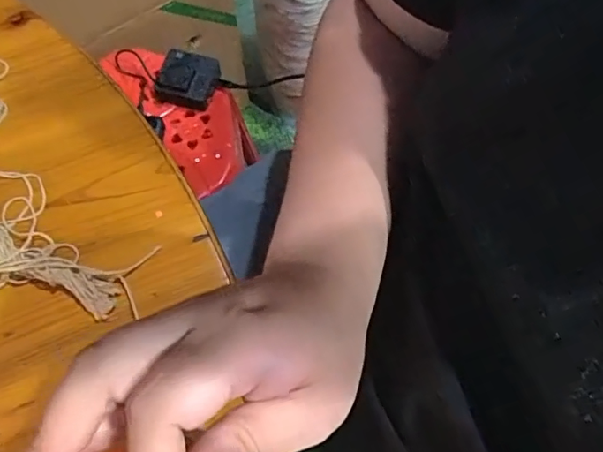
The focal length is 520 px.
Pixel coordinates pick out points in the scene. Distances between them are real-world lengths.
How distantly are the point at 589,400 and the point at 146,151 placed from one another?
326 mm

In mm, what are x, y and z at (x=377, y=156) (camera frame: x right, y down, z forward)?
(47, -44, 328)

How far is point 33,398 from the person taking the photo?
345 millimetres

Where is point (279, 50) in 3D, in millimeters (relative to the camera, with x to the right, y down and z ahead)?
(-42, -333, 974)

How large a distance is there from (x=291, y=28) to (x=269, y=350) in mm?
811

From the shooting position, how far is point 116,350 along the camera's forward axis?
0.199 meters

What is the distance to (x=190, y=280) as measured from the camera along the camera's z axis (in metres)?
0.378

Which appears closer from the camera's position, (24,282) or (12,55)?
(24,282)

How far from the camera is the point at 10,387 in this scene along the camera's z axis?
34.7 centimetres

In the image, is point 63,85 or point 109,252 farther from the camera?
point 63,85

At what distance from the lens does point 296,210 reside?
32.0 cm

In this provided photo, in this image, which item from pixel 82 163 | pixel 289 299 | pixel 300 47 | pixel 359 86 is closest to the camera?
pixel 289 299

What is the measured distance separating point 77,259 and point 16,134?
0.405ft

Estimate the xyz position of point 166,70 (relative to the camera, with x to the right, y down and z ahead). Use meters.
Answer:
(-0.190, -0.219, 0.712)

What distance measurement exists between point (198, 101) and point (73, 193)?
0.365 meters

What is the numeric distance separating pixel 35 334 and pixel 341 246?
22.5cm

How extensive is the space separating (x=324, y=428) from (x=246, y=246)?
30.7cm

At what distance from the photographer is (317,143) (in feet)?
1.135

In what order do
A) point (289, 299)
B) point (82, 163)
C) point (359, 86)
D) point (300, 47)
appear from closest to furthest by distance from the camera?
point (289, 299) → point (359, 86) → point (82, 163) → point (300, 47)

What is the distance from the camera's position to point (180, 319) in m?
0.213

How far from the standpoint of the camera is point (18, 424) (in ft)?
1.116

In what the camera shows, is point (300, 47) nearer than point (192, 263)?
No

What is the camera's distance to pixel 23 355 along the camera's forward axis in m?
0.354
